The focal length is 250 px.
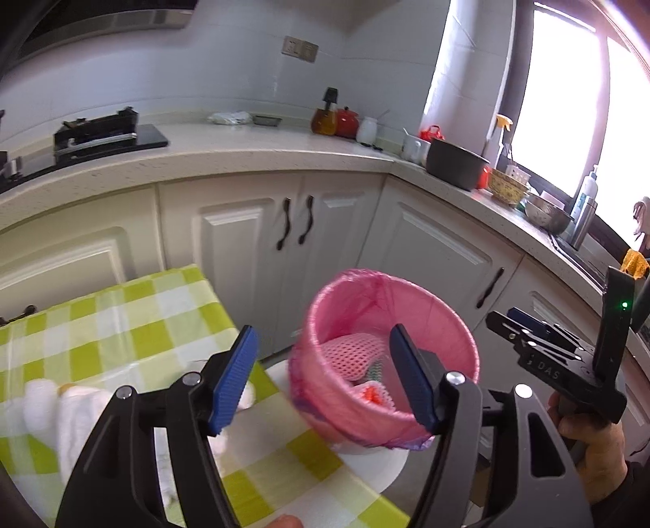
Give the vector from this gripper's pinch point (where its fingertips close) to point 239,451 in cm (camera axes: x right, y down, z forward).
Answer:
(-8.5, 15.2, 6.4)

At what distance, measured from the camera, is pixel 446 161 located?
1.800 feet

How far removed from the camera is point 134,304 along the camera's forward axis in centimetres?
30.1

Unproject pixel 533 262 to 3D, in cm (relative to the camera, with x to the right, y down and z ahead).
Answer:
(48.6, -1.2, 43.2)

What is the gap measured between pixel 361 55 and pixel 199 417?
124.9 cm

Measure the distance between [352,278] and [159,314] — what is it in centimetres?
29.2

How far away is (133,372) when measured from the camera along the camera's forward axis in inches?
8.66

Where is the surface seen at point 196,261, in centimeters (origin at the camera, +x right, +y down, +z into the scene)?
(-24.7, -1.1, 44.4)

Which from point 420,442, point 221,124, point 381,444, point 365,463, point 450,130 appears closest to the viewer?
point 381,444

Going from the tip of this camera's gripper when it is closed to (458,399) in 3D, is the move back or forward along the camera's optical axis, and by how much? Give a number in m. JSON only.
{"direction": "back", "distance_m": 0.066}

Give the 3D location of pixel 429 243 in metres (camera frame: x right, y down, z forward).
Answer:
(0.289, -0.067, 0.642)

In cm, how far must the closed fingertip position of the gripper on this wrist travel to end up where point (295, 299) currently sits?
62.9

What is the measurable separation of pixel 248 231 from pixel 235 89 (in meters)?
0.669

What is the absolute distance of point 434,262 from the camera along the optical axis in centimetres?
64.5

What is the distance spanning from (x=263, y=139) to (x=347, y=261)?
482 mm

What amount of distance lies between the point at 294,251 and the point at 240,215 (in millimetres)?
197

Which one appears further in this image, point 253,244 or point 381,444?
point 253,244

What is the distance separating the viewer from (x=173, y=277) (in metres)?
0.371

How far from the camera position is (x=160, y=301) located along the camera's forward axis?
321 mm

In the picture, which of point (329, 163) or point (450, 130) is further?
point (450, 130)

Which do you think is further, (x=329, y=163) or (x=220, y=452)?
(x=329, y=163)

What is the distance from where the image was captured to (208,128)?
1.828 ft

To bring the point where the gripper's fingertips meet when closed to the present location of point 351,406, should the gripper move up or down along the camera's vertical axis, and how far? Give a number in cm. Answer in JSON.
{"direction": "down", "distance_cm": 9.8}

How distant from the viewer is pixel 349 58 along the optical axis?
0.851 meters

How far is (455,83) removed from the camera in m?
0.756

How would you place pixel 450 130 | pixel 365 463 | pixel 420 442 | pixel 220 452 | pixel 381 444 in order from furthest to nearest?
pixel 450 130 → pixel 365 463 → pixel 420 442 → pixel 381 444 → pixel 220 452

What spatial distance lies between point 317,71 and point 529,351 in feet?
3.979
